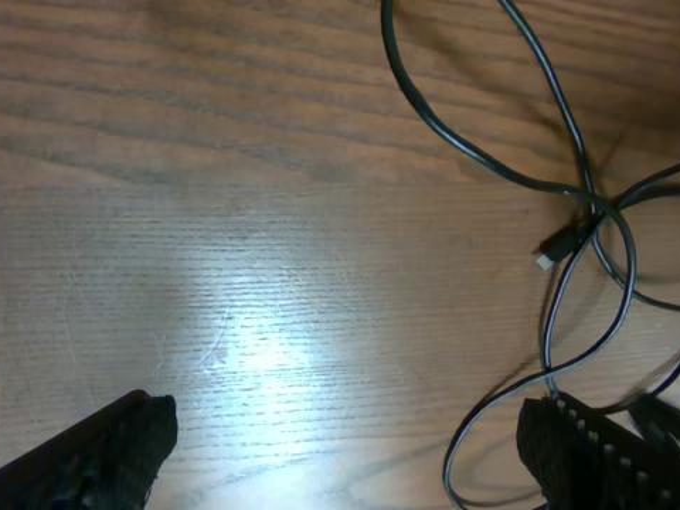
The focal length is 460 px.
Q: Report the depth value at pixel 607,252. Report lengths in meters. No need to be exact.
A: 0.29 meters
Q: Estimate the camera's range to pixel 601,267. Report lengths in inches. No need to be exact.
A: 12 inches
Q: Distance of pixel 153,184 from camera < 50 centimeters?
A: yes
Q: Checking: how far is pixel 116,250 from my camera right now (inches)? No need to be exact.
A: 9 inches
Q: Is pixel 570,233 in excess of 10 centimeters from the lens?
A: yes
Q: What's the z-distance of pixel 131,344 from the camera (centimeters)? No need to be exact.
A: 24 centimeters
